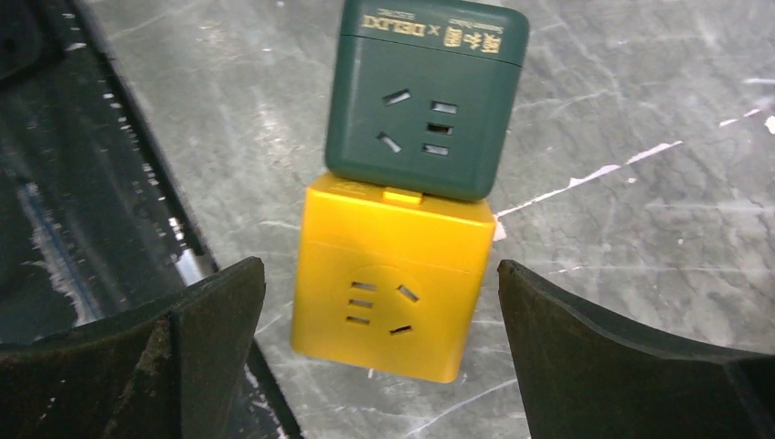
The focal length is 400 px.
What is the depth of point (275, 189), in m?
0.186
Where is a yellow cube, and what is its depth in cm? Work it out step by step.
Location: (394, 247)
Opposite edges: (299, 262), (477, 294)
Span in the image = sqrt((477 - 299)**2 + (294 - 262)**2) = 181 px
Physical span ~ 5.6 cm
Distance from the camera = focal length * physical span / span in the image = 400 * 5.6 / 181 = 12.4 cm
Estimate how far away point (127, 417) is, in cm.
7.4
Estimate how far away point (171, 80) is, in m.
0.181
